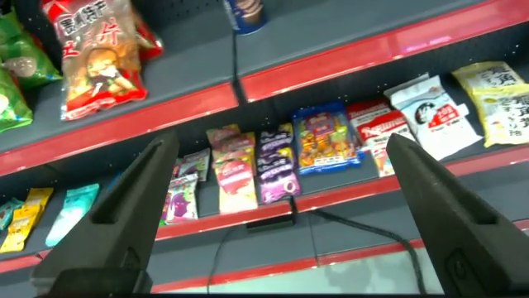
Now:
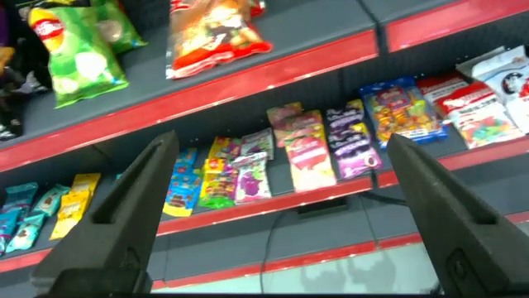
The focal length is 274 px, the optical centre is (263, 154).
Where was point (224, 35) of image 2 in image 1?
[101, 83]
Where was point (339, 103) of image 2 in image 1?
[274, 125]
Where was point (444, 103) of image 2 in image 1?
[362, 130]
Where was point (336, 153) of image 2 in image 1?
[261, 177]
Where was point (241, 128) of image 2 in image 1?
[184, 147]
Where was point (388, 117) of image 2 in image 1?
[310, 143]
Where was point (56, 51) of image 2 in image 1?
out of view
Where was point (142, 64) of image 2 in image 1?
[53, 99]
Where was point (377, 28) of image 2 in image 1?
[234, 81]
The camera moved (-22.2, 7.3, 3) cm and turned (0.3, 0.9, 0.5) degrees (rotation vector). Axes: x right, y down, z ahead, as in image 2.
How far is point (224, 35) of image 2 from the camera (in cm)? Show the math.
In image 1: (101, 83)
Lens distortion: small
Corrected for the turn = (101, 83) rotated by (-0.3, -0.9, -0.5) degrees = (95, 85)
Disparity in x = 95 - 224 = -129 px
Pixels from centre = 95 - 263 = -168 px
Depth = (focal length * move right - pixels from centre * move ahead) / disparity = (274 * (-22.2) - (-168) * 3) / (-129) = (-6082.8 - (-504)) / (-129) = -5578.8 / (-129) = 43.2 cm
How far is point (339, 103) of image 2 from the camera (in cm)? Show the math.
In image 1: (274, 125)
Lens distortion: small
Corrected for the turn = (274, 125) rotated by (-0.3, -0.9, -0.5) degrees = (269, 126)
Disparity in x = 269 - 339 = -70 px
Pixels from centre = 269 - 263 = 6 px
Depth = (focal length * move right - pixels from centre * move ahead) / disparity = (274 * (-22.2) - 6 * 3) / (-70) = (-6082.8 - 18) / (-70) = -6100.8 / (-70) = 87.2 cm
